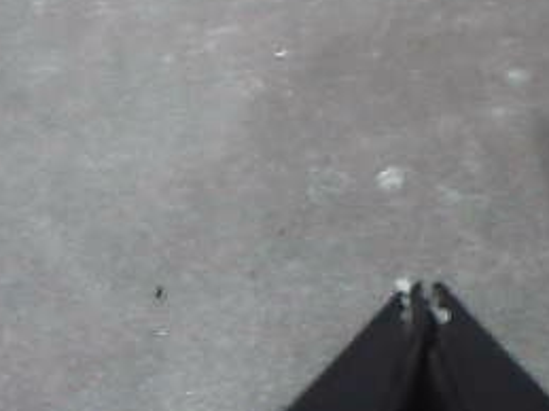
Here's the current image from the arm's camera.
(1) Give me the depth of pixel 83,234.
1. 54.0 cm
2. 20.7 cm
3. 33.4 cm
4. 12.8 cm
Solution: 3
(2) How far off is pixel 412,236 from whoever took this picture?
1. 30.7 cm
2. 20.1 cm
Solution: 1
(3) is the camera less than 60 cm away from pixel 509,166
1. No
2. Yes
Solution: 2
(4) Estimate depth: pixel 516,159.
1. 102.3 cm
2. 18.4 cm
3. 57.7 cm
4. 32.6 cm
Solution: 4
(5) What distance is pixel 408,238 from the camera at?
1. 140.1 cm
2. 65.6 cm
3. 30.7 cm
4. 299.5 cm
Solution: 3
(6) the depth at pixel 321,261?
1. 62.4 cm
2. 30.6 cm
Solution: 2
